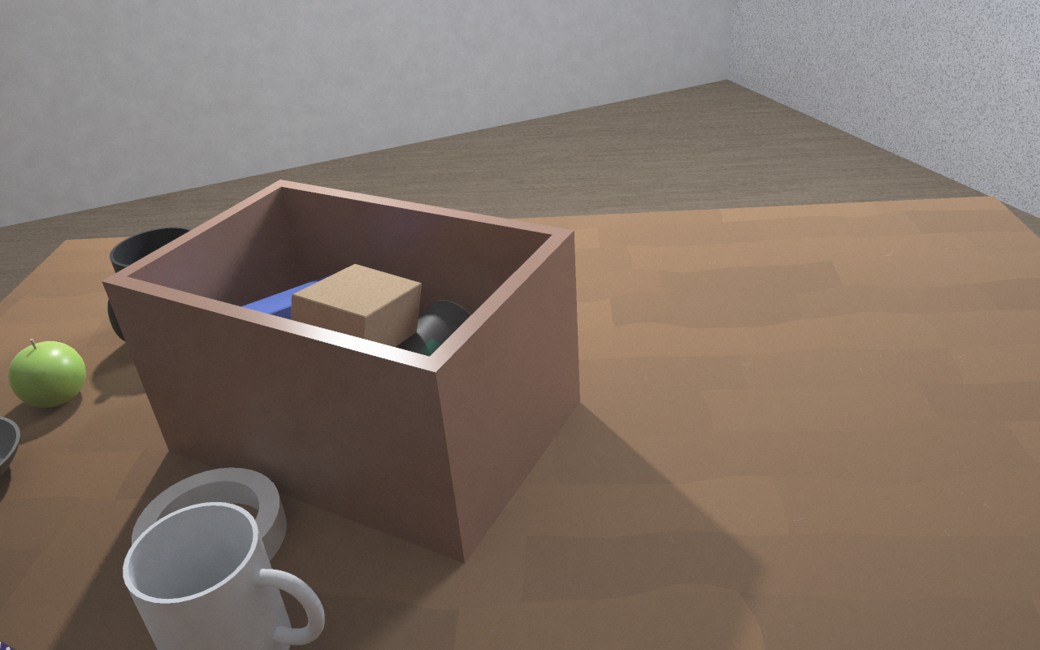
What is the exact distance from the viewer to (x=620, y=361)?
0.79 meters

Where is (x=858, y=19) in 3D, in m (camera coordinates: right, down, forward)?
(1.402, -1.267, 3.444)

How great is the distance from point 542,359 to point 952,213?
24.71 inches

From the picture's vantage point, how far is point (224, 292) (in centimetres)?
72.3

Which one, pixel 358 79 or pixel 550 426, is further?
pixel 358 79

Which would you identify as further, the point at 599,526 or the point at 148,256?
the point at 148,256

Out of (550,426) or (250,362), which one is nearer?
(250,362)

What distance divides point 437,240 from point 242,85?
3.17 meters

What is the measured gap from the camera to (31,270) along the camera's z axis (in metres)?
3.08

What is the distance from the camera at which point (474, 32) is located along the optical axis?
3777 millimetres

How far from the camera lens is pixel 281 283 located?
0.79m

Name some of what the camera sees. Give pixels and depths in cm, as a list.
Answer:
- mug (201,563): 54.9 cm

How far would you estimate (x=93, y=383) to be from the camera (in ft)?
2.67

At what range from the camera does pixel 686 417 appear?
2.334ft

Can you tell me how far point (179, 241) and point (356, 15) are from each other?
3165 mm

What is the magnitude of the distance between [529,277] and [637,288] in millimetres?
326

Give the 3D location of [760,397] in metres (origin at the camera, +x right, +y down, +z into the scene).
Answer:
(0.211, 0.064, 0.726)

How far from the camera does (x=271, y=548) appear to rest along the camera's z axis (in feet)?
1.99
